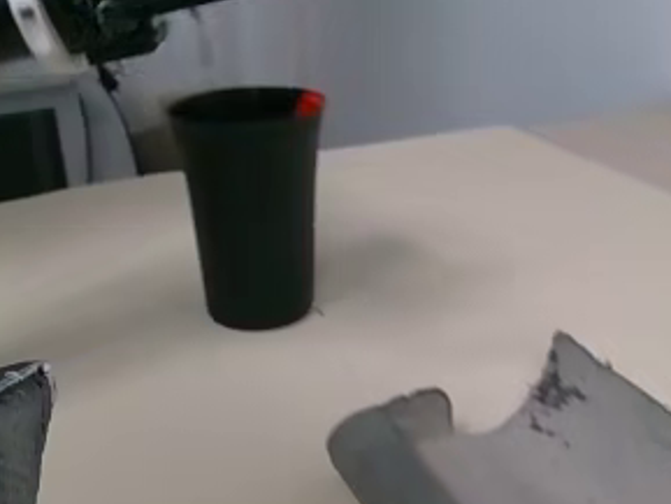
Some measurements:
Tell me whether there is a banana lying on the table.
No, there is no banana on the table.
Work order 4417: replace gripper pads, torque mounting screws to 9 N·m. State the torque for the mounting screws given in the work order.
The mounting screws should be torqued to 9 N·m.
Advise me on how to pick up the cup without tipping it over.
Grip it gently around the middle of its sides and lift it straight up.
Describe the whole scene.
A dark, tapered cup with a small red spot at its rim stands on a pale tabletop. Worn grey gripper fingers show at the bottom of the view, and behind the table are a plain greyish wall and some dark and grey equipment at the left.
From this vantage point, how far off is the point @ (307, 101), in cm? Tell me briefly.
The camera is separated from the point @ (307, 101) by 44.7 cm.
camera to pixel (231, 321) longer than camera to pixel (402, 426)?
yes
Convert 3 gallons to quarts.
12 quarts
